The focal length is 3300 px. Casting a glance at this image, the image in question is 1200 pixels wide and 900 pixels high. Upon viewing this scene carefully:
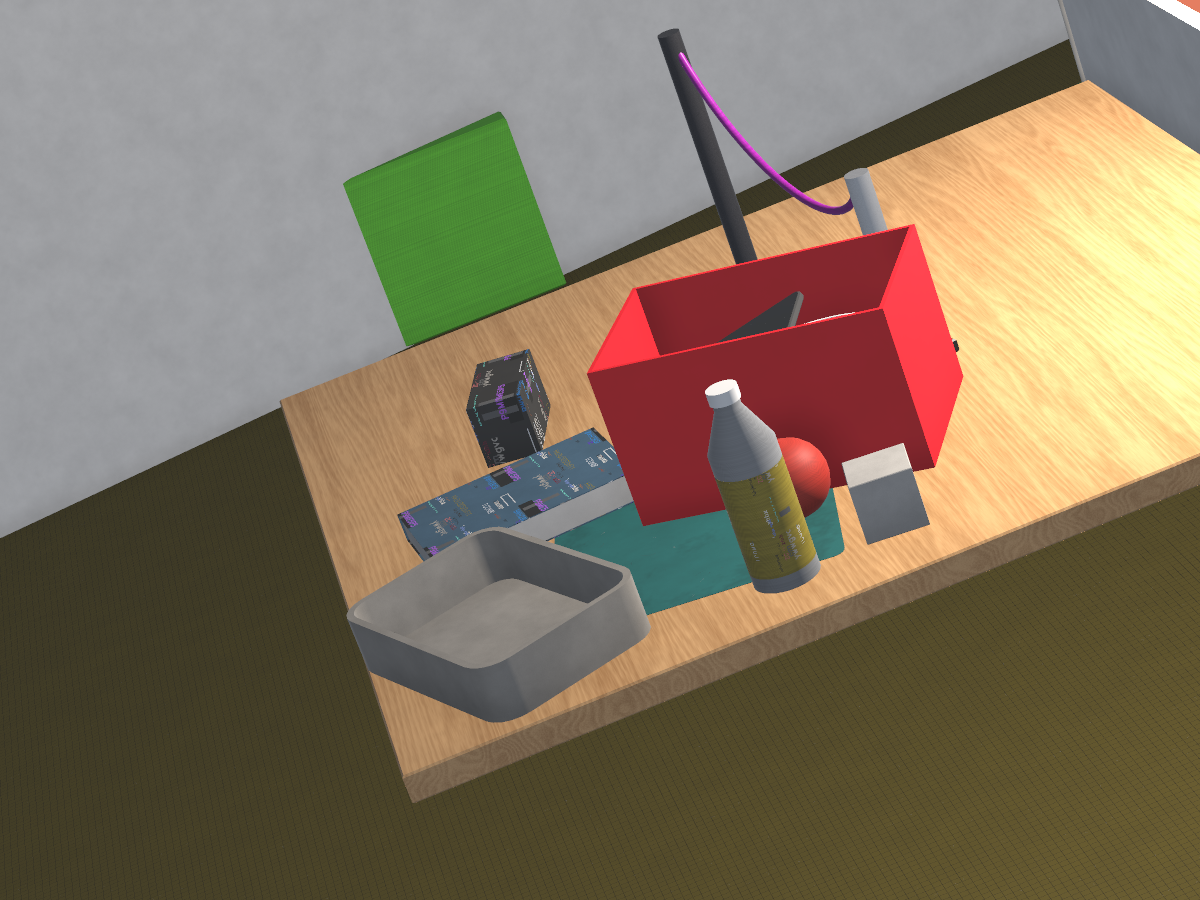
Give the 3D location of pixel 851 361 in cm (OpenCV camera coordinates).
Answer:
(23.6, -8.3, 310.0)

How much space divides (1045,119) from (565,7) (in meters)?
2.673

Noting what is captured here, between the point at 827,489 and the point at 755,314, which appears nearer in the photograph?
the point at 827,489

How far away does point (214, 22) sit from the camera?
20.420 feet

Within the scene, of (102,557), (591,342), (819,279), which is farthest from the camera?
(102,557)

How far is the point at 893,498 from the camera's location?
301.1 centimetres

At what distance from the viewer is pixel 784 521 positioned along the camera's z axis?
297.5 centimetres

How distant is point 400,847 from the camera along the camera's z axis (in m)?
4.653

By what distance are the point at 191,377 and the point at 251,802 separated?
1.614m

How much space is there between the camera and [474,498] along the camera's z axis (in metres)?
3.357

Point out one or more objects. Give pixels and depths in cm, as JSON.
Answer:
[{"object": "box", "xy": [508, 408], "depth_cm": 347.4}, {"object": "bin", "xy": [499, 623], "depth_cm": 313.5}]

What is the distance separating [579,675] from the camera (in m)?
2.974

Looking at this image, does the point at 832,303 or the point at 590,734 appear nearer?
the point at 832,303

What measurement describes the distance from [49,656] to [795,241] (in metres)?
2.313

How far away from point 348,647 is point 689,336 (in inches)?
82.16

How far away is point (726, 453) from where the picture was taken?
9.682ft

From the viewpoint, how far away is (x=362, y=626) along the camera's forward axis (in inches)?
121.99

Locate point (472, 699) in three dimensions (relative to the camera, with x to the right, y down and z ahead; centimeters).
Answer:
(-11.4, 22.4, 296.5)
